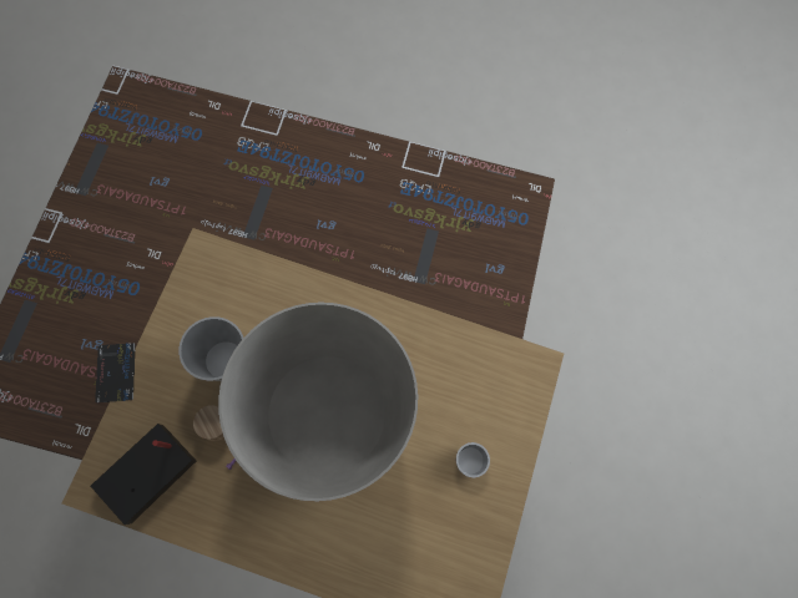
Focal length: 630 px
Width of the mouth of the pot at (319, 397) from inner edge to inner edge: 233 mm
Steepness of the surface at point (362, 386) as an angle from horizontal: 0°
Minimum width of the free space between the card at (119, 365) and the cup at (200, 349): 100 mm
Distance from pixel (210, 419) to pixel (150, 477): 110 mm
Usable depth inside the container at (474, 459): 21 mm
